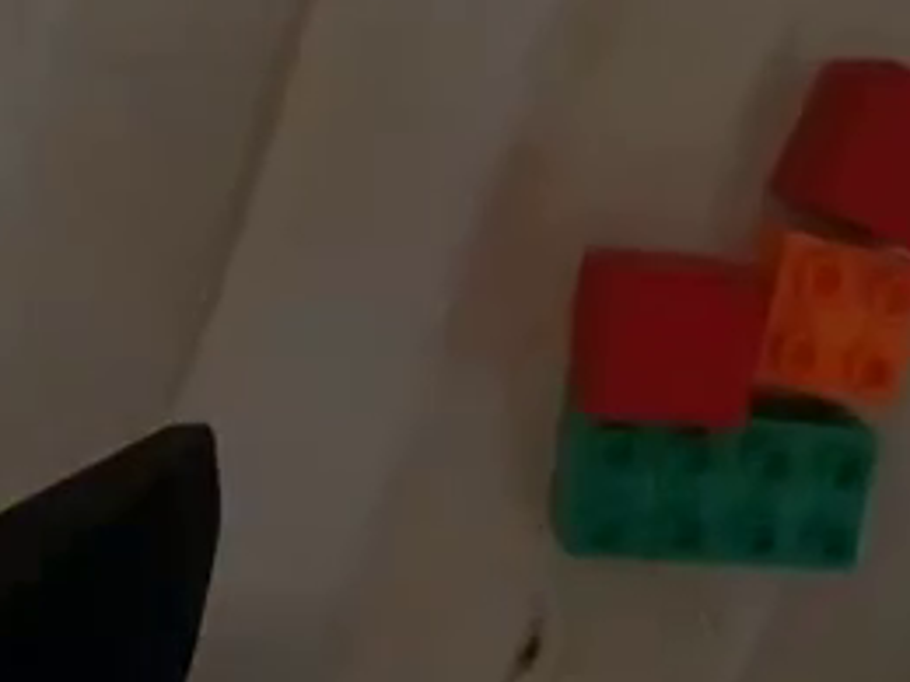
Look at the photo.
[request] Which side of the frame should the arm head for if it wants to avoid the red block at pixel (894, 141): right or left?
[reply] left
[request] If you tore the picture into two strips with a vertical tear separating the long green plastic brick at pixel (747, 498) from the red block at pixel (894, 141), which strip would the red block at pixel (894, 141) be on, the left or right strip?
[reply] right
[request] Which of the orange block at pixel (848, 288) or the long green plastic brick at pixel (747, 498) leaves more empty space between itself and the top of the image?
[reply] the long green plastic brick
[request] Would the orange block at pixel (848, 288) mostly fit inside a crop of the image's left half?
[reply] no
